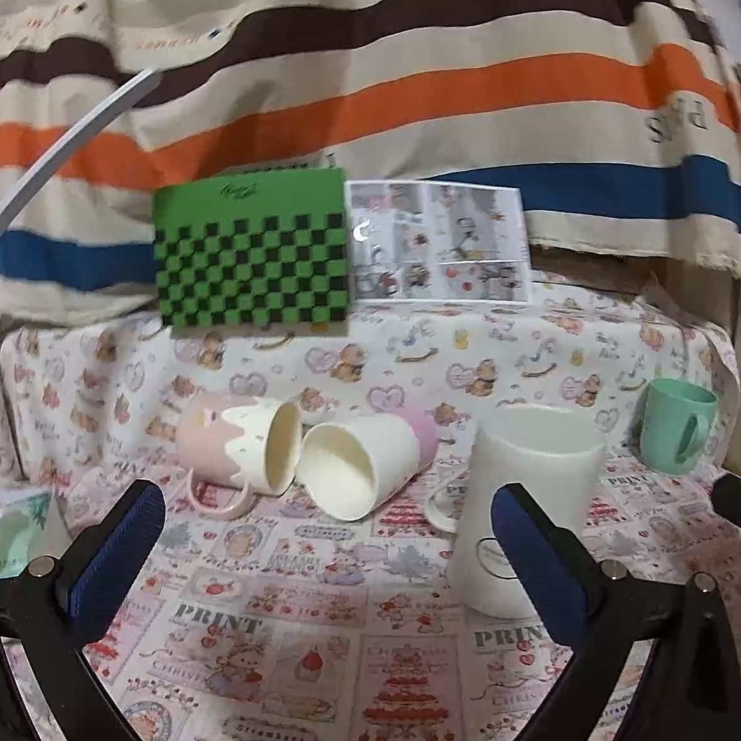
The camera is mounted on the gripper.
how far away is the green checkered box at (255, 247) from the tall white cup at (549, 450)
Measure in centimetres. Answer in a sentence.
In the real scene, the tall white cup at (549, 450) and the green checkered box at (255, 247) are separated by 26.6 cm, point to point.
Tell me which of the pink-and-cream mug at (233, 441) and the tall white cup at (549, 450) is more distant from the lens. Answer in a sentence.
From the camera's viewpoint, the farther of the pink-and-cream mug at (233, 441) and the tall white cup at (549, 450) is the pink-and-cream mug.
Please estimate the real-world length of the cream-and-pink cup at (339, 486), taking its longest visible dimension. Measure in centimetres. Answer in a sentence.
The true length of the cream-and-pink cup at (339, 486), not its pixel size, is 11.8 cm.
